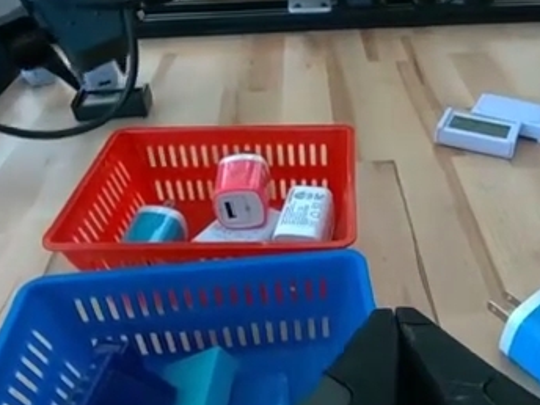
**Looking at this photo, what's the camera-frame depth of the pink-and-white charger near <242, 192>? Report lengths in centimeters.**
28.8 cm or so.

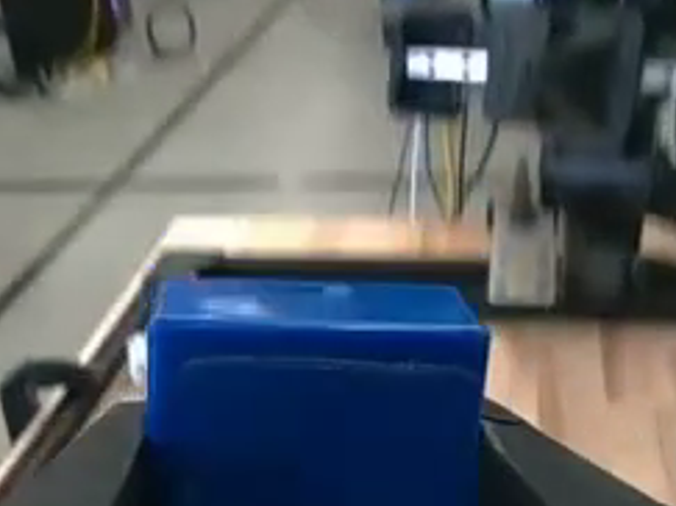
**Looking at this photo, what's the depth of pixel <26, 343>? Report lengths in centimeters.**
217.2 cm or so.

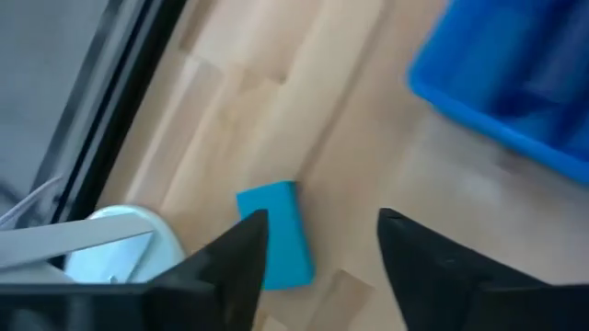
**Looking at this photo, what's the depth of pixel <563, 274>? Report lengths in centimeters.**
15.2 cm or so.

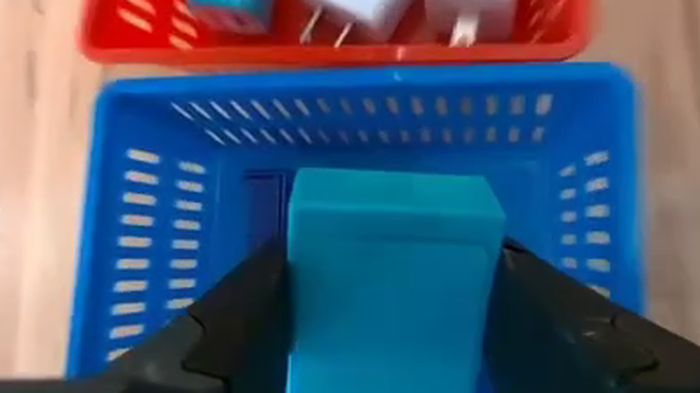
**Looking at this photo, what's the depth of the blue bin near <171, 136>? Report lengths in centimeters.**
19.6 cm or so.

